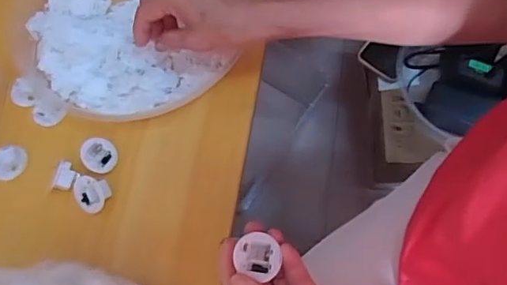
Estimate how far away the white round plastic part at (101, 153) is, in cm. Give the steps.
Opposite edges: (79, 155), (118, 155)
Physical size ~ 3.4 cm
Size in pixels = 118 - 79 = 39 px
Focal length ~ 500 px
Distance = focal length * physical size / size in pixels = 500 * 3.4 / 39 = 43.6 cm
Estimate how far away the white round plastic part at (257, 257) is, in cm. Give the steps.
Opposite edges: (259, 231), (259, 283)
Physical size ~ 3.5 cm
Size in pixels = 283 - 231 = 52 px
Distance = focal length * physical size / size in pixels = 500 * 3.5 / 52 = 33.7 cm
